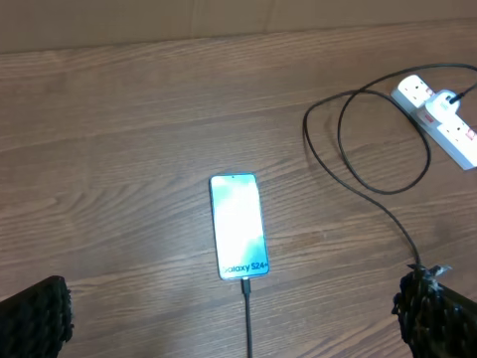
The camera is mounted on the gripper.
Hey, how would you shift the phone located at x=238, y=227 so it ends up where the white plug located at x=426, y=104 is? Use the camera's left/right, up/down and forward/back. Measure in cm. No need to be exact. right 34 centimetres, up 20 centimetres and forward 7 centimetres
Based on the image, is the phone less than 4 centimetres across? no
